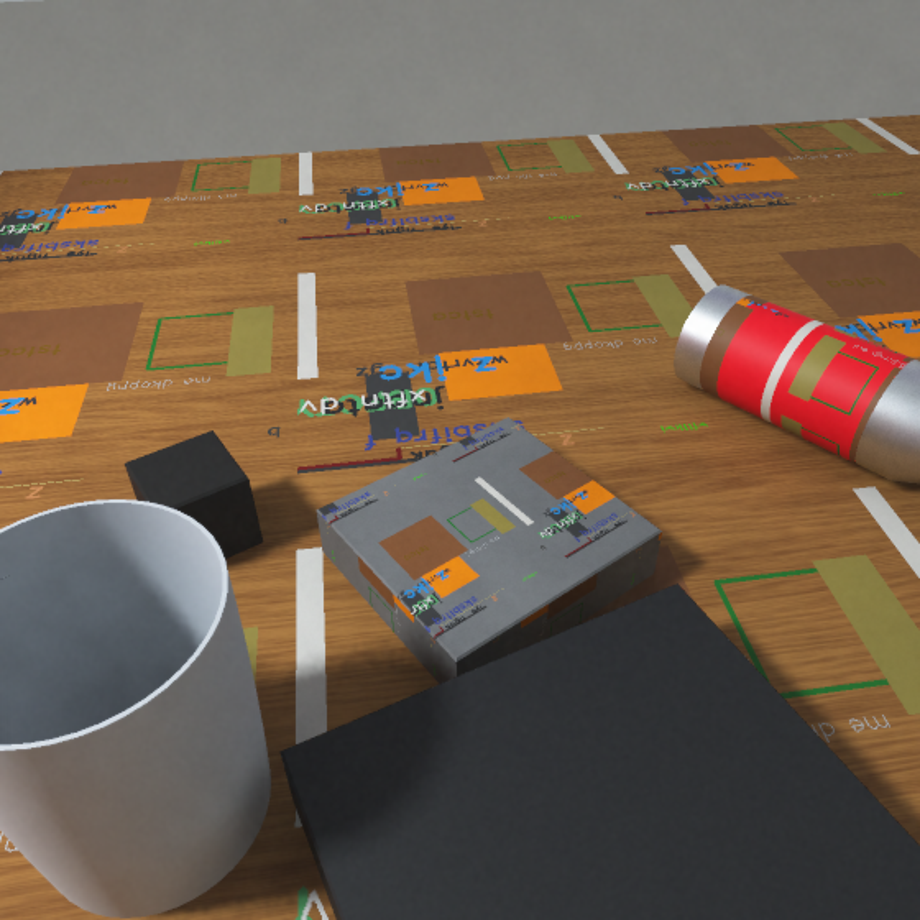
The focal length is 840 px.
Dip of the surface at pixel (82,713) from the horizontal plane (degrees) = 86
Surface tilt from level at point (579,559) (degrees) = 0
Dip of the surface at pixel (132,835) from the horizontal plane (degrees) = 88
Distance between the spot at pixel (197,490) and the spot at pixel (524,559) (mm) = 126
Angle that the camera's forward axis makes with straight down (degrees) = 50
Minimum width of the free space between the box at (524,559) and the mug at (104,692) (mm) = 58
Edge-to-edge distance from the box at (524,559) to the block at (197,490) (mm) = 26
